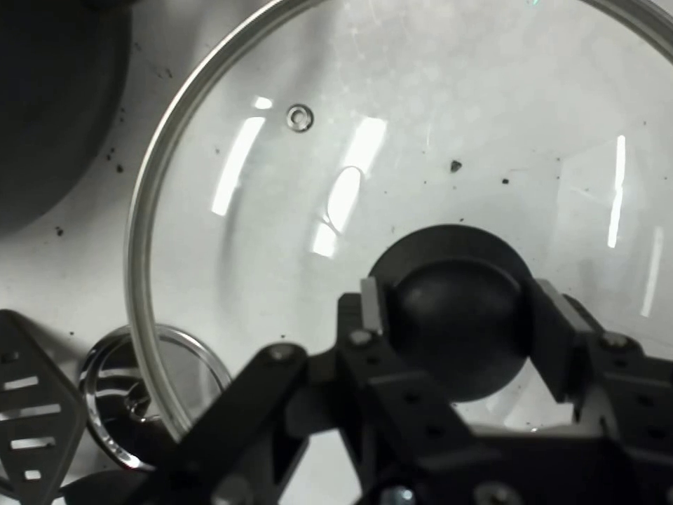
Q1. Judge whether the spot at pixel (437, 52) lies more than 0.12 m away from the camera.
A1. Yes

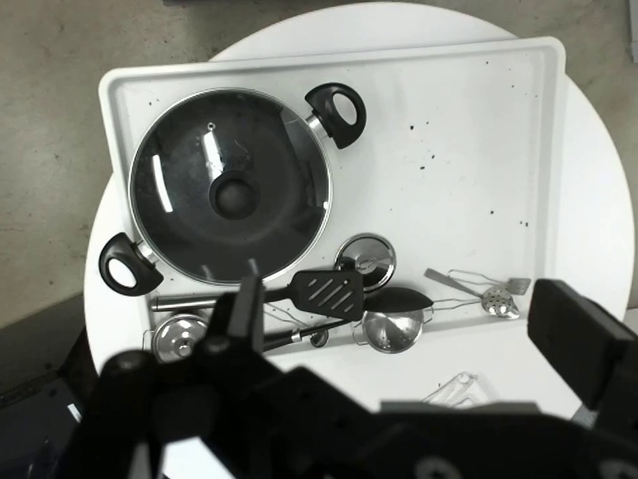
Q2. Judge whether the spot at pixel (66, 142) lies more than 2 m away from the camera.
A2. No

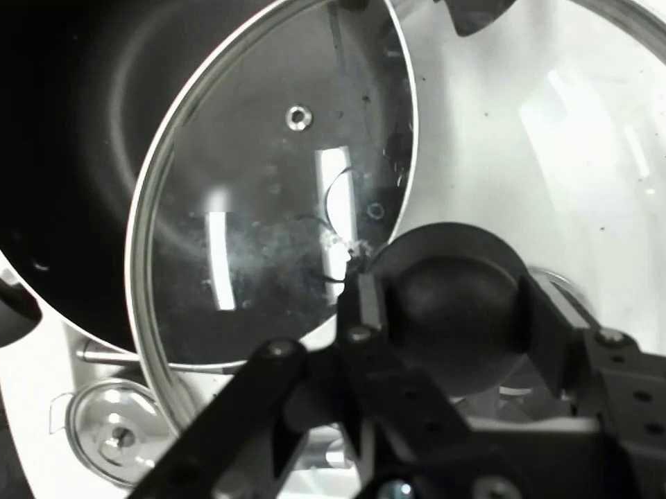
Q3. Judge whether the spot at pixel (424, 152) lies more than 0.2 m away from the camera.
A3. Yes

